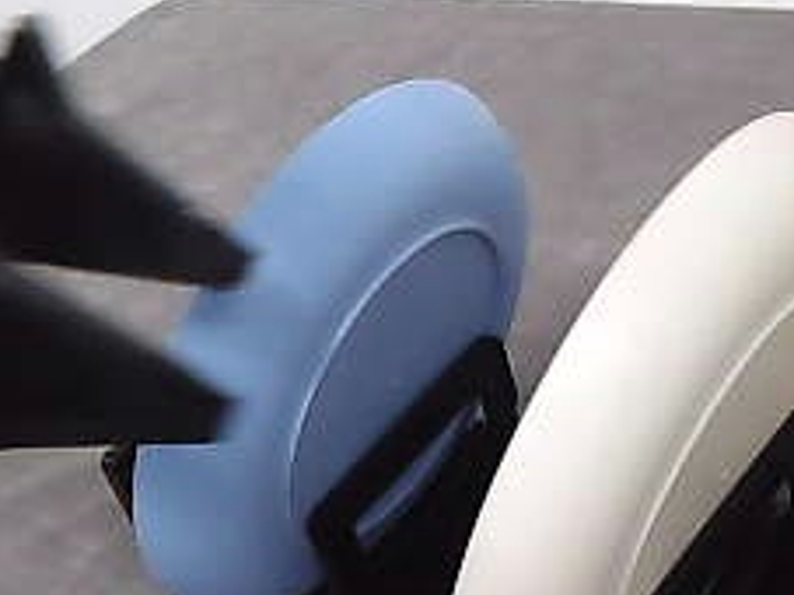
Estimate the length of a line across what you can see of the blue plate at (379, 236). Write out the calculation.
Real span ≈ 18.5 cm
Edges: (154, 572), (490, 115)
Apparent span = √((490 - 154)² + (572 - 115)²) = 567 px
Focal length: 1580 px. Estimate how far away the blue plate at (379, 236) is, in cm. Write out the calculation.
Depth = focal length · real span / apparent span = 1580 · 18.5 / 567 = 51.6 cm
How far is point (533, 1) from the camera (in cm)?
95.9
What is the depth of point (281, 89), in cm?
96.8
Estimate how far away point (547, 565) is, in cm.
39.2
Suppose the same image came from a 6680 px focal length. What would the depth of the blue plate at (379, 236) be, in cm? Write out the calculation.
Depth = focal length · real span / apparent span = 6680 · 18.5 / 567 = 218.0 cm
